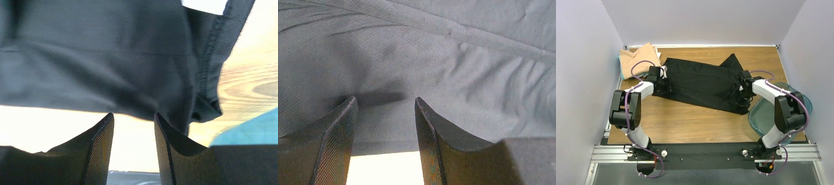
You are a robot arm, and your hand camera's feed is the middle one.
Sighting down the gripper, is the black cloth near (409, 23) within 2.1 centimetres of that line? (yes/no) no
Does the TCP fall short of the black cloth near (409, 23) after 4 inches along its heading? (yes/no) no
